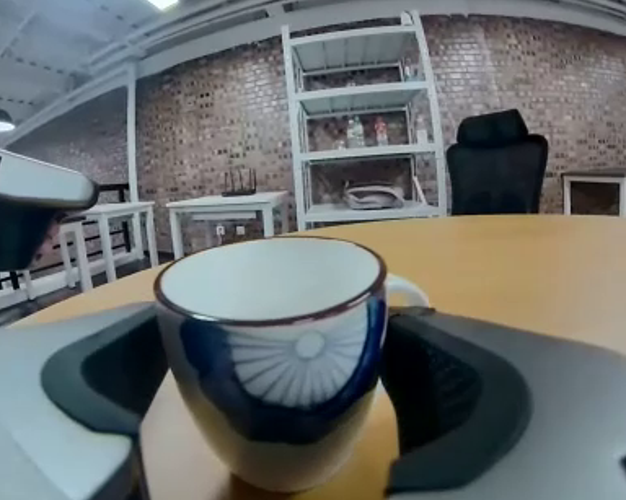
distance camera the spot at pixel [207, 227]
Report lengths in meters. Digits only.

2.20

Work out which of the spot at pixel [171, 114] and the spot at pixel [191, 214] is closer to the camera.

spot at pixel [191, 214]

0.6m: is the spot at pixel [96, 23] farther than that from the camera? Answer yes or no.

Yes

Which one is more in the foreground, the spot at pixel [59, 114] or the spot at pixel [126, 15]?

spot at pixel [126, 15]

Distance from the spot at pixel [59, 114] to the spot at pixel [191, 214] (meters)? Digits only.

3.98

Is the separation between the spot at pixel [180, 191] and the camera under 1.5m? Answer yes or no.

No

The spot at pixel [180, 191] from the spot at pixel [171, 114], distance (meters)? Digits only.

0.91

